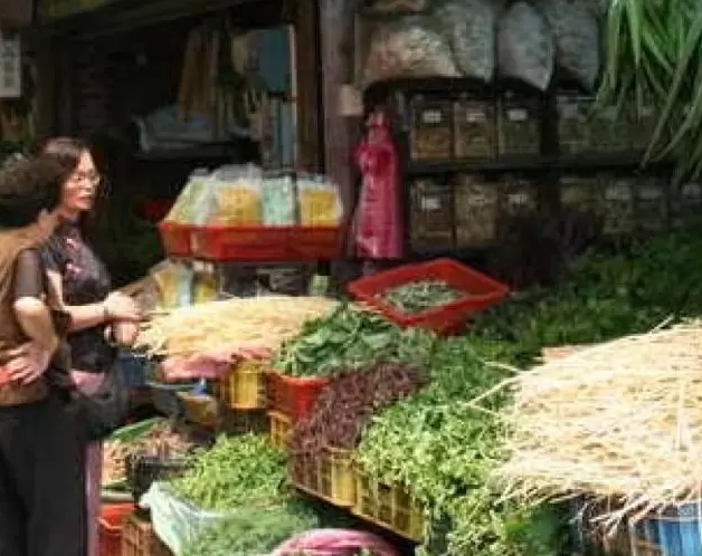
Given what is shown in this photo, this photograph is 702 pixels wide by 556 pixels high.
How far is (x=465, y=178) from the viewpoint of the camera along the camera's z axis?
7.23 metres

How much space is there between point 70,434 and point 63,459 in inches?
3.5

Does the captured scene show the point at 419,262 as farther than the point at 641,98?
Yes

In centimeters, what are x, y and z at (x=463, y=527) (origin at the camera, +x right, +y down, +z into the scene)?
(26, 58, 343)

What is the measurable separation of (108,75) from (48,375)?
22.6 ft

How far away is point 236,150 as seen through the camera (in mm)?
10093

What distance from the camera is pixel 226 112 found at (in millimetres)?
9409

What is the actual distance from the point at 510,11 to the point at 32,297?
3031 mm

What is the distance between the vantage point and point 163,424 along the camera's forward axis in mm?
7425

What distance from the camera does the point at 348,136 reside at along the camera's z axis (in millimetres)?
7350

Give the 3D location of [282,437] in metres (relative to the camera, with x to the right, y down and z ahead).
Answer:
(-0.24, 0.55, 5.09)

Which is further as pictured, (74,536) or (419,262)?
(419,262)

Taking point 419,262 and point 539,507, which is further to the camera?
point 419,262

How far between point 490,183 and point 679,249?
7.30 ft

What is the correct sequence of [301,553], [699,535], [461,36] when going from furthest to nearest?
1. [461,36]
2. [301,553]
3. [699,535]

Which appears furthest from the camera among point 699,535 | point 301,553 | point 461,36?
point 461,36

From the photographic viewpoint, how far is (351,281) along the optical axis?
7.18 metres

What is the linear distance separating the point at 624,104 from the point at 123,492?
115 inches

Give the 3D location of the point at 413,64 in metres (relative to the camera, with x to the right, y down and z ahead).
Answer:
(0.28, -0.97, 6.75)

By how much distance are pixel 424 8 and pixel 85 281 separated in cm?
231

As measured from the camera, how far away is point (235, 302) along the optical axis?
611 cm

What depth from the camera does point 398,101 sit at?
23.4ft

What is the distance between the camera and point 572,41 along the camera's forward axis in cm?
709
